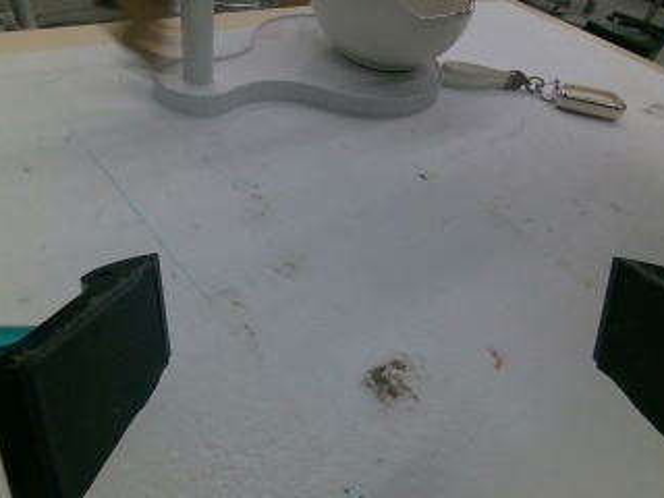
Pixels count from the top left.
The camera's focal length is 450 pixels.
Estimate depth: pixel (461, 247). The depth is 260 millimeters.
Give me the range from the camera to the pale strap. I'd say 425 millimeters.
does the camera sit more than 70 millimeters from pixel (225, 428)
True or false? True.
